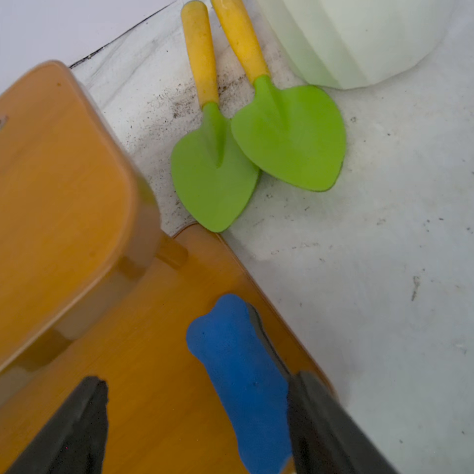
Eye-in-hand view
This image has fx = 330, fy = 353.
What distance is the blue whiteboard eraser at (243, 384) from the camera at (mm)? Just the number.
Answer: 153
